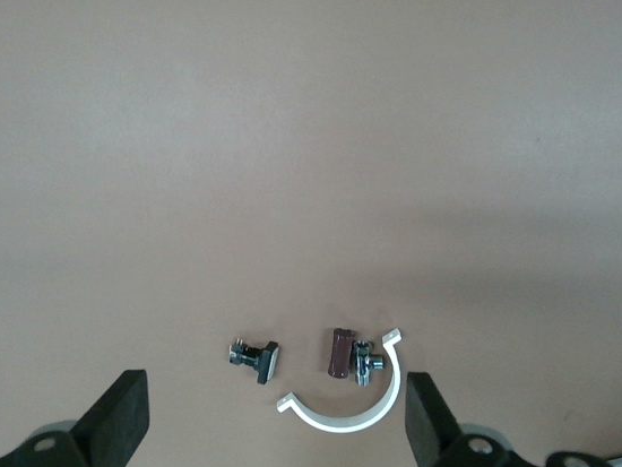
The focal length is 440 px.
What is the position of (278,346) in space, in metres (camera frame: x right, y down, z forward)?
(-0.045, 0.158, 0.614)

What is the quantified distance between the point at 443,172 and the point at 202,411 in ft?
1.561

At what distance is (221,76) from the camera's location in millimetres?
558

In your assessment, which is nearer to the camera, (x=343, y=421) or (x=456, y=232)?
(x=456, y=232)

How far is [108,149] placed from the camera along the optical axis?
57.9 centimetres

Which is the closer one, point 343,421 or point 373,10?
point 373,10

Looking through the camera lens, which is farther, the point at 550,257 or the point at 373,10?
the point at 550,257

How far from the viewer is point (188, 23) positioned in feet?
1.802

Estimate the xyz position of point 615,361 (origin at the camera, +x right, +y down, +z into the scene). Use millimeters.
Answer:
(415, 174, 599)

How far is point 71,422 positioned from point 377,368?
461 mm

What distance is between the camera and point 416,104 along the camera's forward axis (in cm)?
55.5

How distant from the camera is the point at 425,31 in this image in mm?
540

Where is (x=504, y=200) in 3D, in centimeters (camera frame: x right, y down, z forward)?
(25.1, -4.3, 57.0)

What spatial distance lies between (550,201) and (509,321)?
16.8 centimetres

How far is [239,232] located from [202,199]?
6.5 centimetres

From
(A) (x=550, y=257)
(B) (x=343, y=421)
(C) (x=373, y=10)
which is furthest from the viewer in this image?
(B) (x=343, y=421)

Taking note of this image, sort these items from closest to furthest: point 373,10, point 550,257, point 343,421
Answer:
point 373,10, point 550,257, point 343,421

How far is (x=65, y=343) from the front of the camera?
0.626 meters

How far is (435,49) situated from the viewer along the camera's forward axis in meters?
0.543

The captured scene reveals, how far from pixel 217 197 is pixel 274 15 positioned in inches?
9.51

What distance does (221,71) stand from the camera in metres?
0.557

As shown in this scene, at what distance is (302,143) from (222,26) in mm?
178

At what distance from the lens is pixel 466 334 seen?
0.600m
